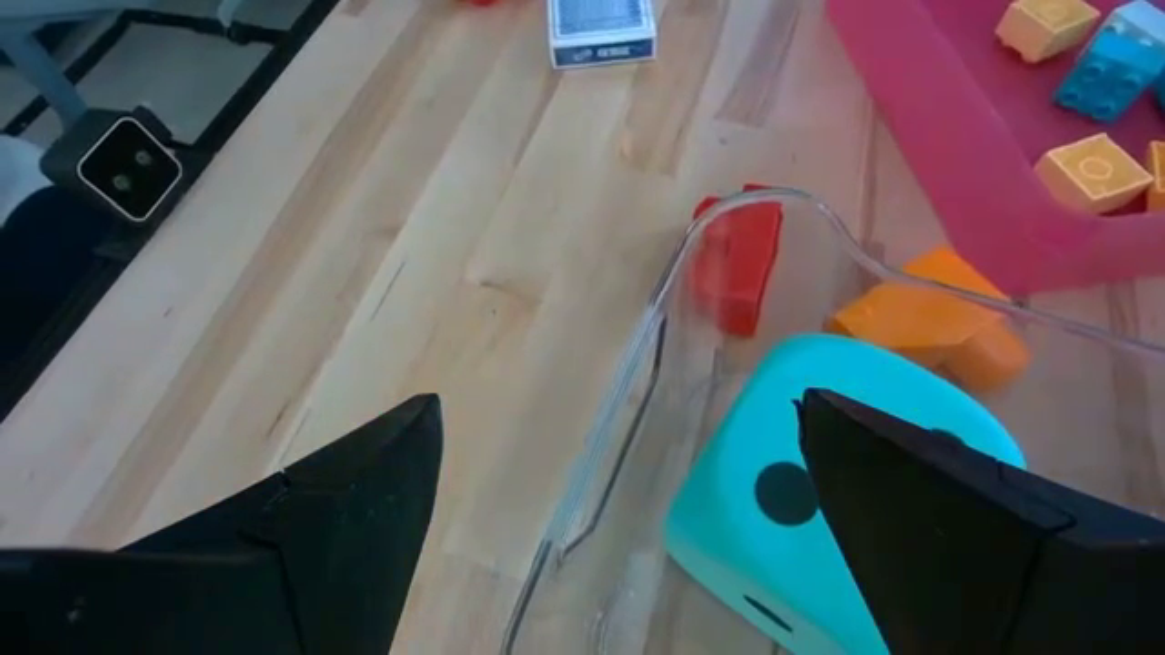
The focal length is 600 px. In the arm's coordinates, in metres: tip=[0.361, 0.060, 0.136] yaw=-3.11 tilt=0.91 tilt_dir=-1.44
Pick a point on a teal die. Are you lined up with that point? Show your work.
Teal die: pixel (750, 543)
Going straight down, the gripper lands at: (652, 561)
Offset right in the image: about 0.027 m
Offset up in the image: about -0.009 m (measured in the arm's xy plane; from this camera angle, the point appears above the landing spot)
Image right, in the arm's axes = (cos(yaw), sin(yaw)) = (cos(-3.11), sin(-3.11)) = (-1.000, -0.032)
Image up, in the arm's axes = (-sin(yaw), cos(yaw)) = (0.032, -1.000)
Move = offset right * image right + offset up * image up = 0.027 * (-1.000, -0.032) + (-0.009) * (0.032, -1.000) = (-0.027, 0.008) m
New position = tip + move = (0.361, 0.060) + (-0.027, 0.008) = (0.334, 0.068) m
Distance to move = sqrt((-0.027)^2 + 0.008^2) = 0.028 m
Lined up (within 0.02 m)? 0.028 >= 0.02, so no
